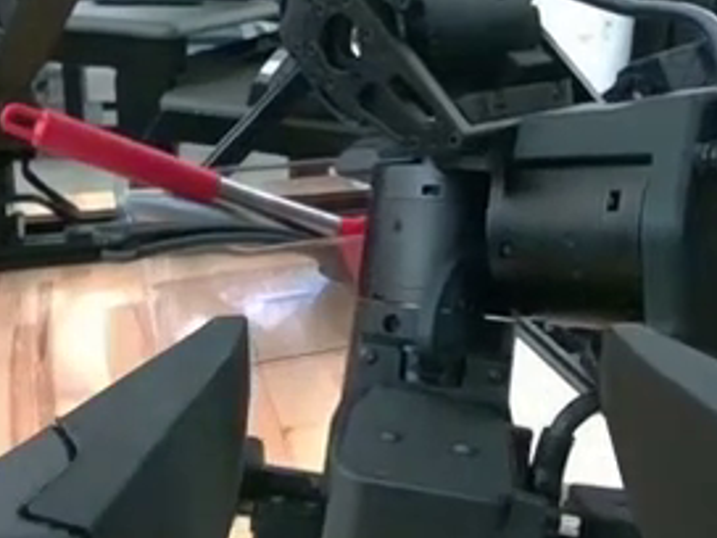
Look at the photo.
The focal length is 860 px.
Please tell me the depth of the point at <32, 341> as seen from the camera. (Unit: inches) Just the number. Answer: 21.7
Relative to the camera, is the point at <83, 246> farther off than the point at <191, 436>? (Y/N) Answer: Y.
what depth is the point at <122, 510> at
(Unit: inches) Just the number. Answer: 2.6
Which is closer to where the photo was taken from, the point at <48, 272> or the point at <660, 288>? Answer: point at <660, 288>
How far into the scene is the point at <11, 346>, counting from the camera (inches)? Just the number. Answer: 21.6
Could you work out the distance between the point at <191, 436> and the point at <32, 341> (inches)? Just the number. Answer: 20.1
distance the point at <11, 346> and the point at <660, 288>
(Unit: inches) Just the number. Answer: 17.8
